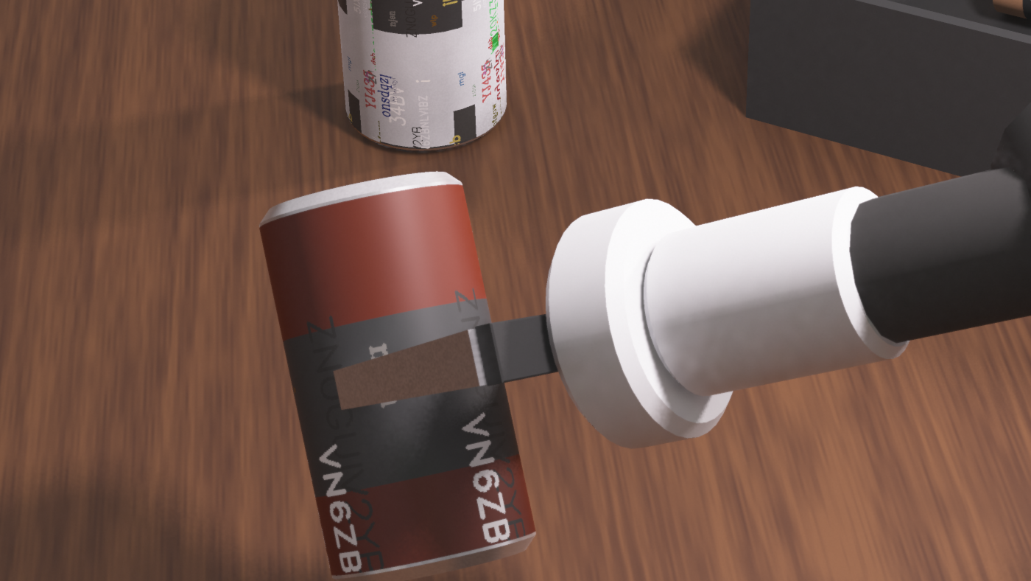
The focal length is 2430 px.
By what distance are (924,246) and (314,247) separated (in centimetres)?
19.6

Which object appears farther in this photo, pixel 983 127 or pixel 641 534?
pixel 983 127

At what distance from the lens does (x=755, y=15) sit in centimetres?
107.8

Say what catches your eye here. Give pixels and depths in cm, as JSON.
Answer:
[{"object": "can", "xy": [404, 453], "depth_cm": 73.8}]

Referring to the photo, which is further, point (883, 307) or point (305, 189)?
point (305, 189)

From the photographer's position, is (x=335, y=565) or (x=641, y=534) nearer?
(x=335, y=565)

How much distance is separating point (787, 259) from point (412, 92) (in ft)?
1.41

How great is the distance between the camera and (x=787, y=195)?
41.83 inches

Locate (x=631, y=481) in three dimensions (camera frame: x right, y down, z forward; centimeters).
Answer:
(4.4, 7.2, 91.7)

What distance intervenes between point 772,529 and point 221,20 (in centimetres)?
44.1

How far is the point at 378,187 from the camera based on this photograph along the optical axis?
2.439ft

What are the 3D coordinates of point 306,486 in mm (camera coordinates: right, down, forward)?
(-79, 74, 919)

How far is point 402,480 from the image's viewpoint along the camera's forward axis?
738 mm

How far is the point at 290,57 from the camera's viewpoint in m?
1.16

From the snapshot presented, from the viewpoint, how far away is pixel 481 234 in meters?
1.04

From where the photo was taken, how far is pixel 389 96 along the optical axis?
107.6 centimetres

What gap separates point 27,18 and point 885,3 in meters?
0.43

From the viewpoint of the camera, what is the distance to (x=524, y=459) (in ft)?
3.04
